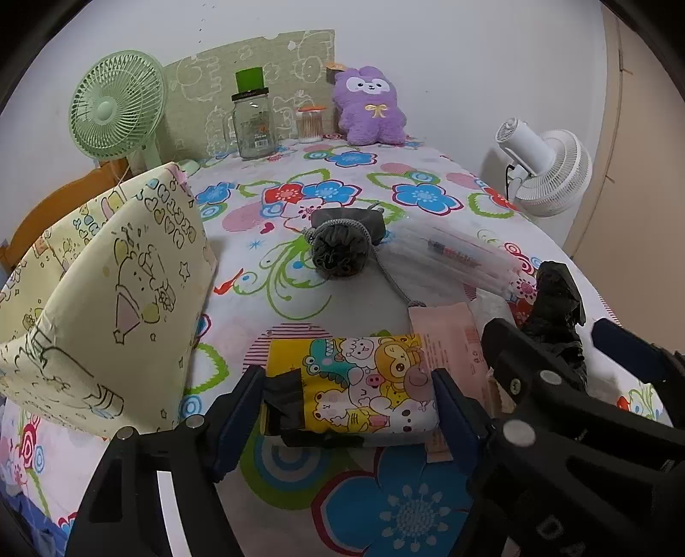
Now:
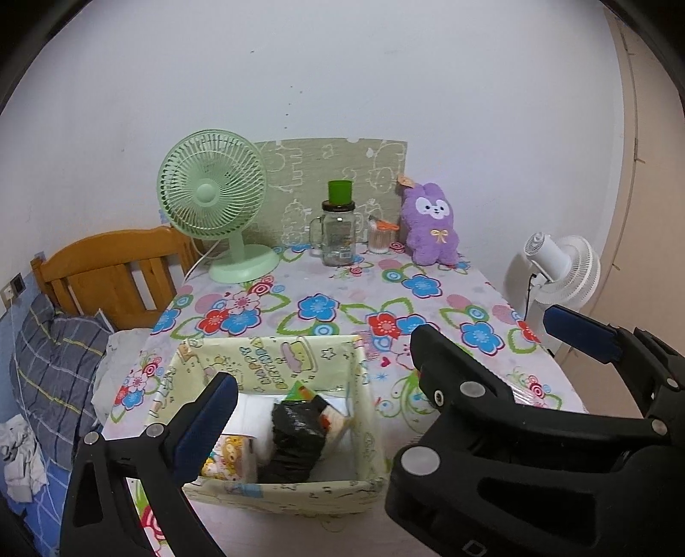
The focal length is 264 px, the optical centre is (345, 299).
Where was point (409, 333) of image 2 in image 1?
[314, 197]
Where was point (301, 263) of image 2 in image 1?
[219, 165]
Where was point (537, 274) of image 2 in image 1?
[516, 166]
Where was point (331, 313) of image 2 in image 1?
[226, 195]
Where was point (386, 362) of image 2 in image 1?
[269, 228]
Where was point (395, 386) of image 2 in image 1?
[270, 253]
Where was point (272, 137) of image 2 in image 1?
[187, 54]
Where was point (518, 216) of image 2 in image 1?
[486, 106]
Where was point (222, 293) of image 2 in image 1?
hidden
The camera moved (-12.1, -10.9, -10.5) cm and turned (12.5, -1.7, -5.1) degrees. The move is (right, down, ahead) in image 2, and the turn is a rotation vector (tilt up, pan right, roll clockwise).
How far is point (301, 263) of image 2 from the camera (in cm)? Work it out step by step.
Same point in image 1: (219, 165)
Lens distortion: too large to triangulate
Estimated depth ≈ 60.8 cm
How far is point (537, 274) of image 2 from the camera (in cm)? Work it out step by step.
Same point in image 1: (516, 166)
Lens distortion: too large to triangulate
Estimated depth ≈ 66.4 cm
